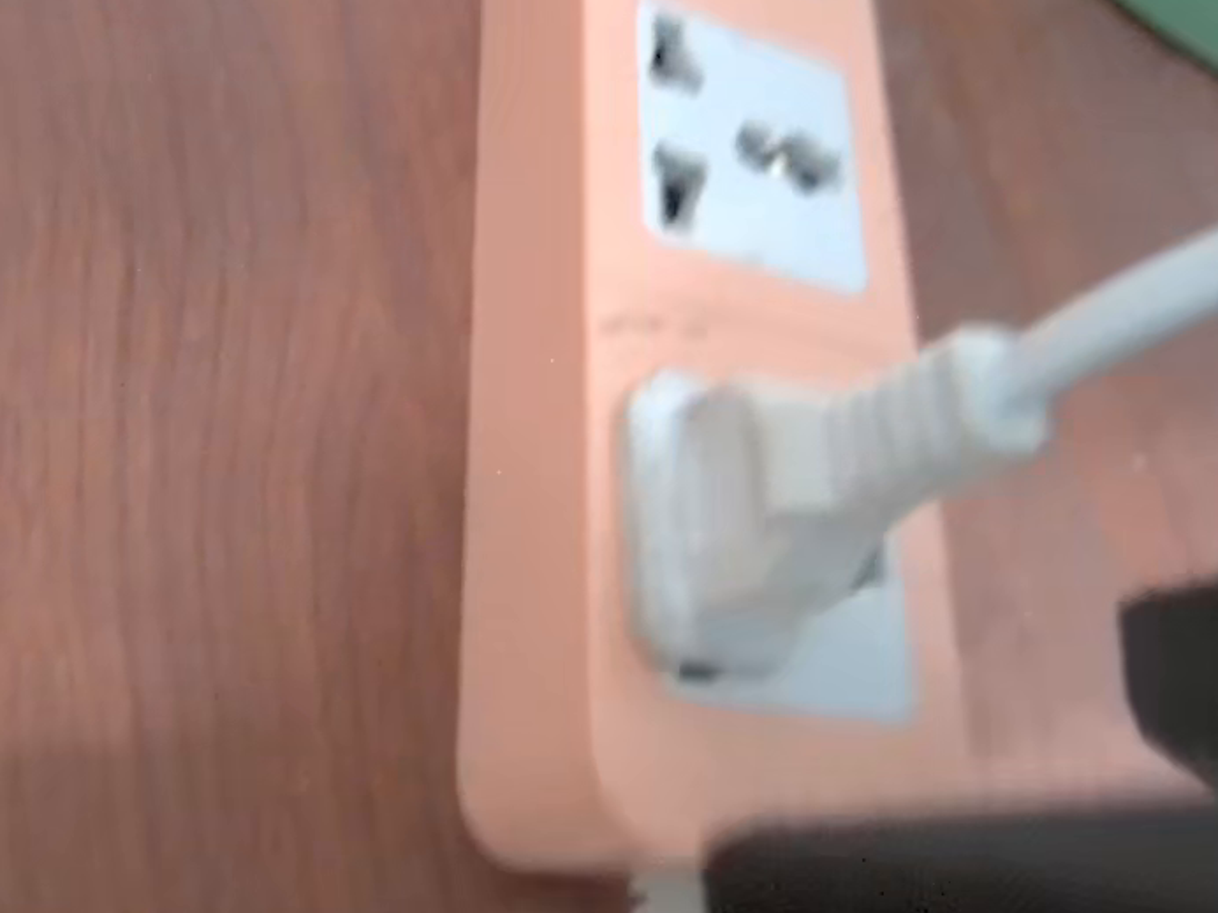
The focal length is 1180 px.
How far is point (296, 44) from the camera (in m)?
0.16
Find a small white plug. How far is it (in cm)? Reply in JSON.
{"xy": [770, 479], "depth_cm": 10.4}
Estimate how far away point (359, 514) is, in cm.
13.8
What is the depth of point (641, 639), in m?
0.11
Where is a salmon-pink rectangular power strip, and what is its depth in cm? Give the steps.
Location: (687, 229)
Opposite edges: (476, 260), (905, 260)
Size in pixels = 905 - 476 = 429 px
Physical size ~ 5.2 cm
Distance from the camera = focal length * physical size / size in pixels = 1180 * 5.2 / 429 = 14.3 cm
